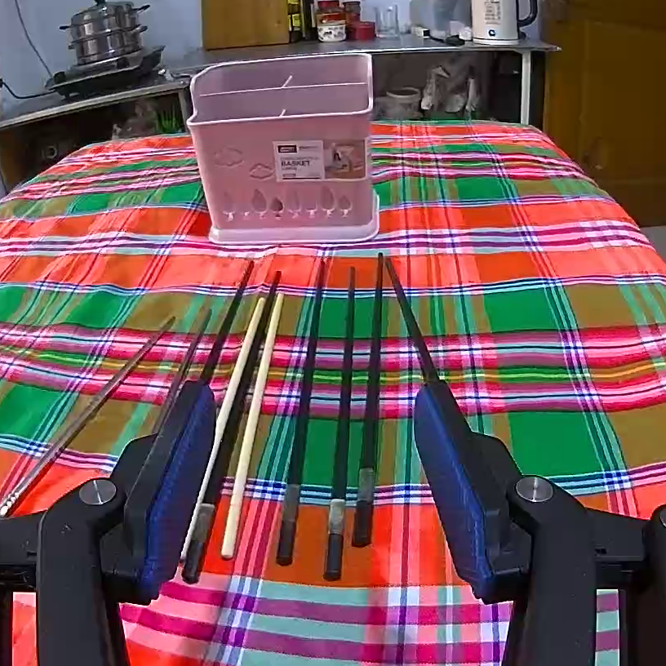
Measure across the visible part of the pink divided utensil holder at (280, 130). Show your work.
Physical span ≈ 14.0 cm
Edge pixels: (195, 153), (369, 146)
Span in pixels = √((369 − 195)² + (153 − 146)²) = 174 px
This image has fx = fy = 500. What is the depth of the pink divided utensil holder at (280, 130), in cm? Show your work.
Depth = focal length × physical span ÷ span in pixels = 500 × 14.0 ÷ 174 = 40.2 cm
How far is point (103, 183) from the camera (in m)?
0.587
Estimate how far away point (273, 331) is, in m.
0.316
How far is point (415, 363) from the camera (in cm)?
28.3
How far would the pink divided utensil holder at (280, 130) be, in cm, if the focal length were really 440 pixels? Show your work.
Depth = focal length × physical span ÷ span in pixels = 440 × 14.0 ÷ 174 = 35.4 cm
